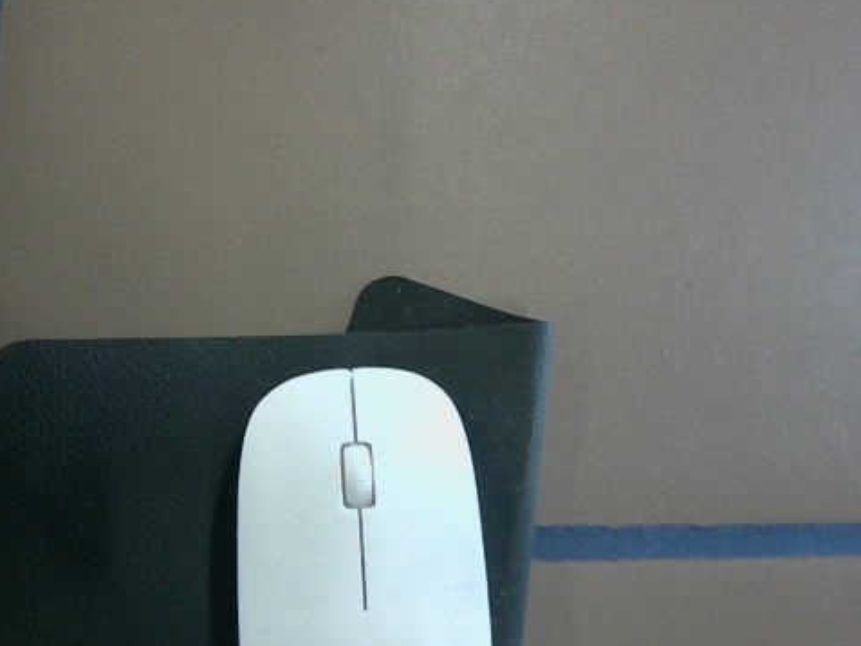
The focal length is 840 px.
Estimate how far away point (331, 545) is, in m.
0.20
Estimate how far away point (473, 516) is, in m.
0.20
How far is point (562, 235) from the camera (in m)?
0.25
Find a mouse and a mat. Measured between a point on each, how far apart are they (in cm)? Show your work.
Mouse: pixel (360, 551), depth ≈ 19.7 cm
Mat: pixel (92, 544), depth ≈ 20.5 cm
Gap across the image ≈ 6.6 cm
Depth gap = 20.5 - 19.7 = 0.8 cm
Distance = √(gap across the image² + depth gap²) = √(6.6² + 0.8²) = 6.6 cm
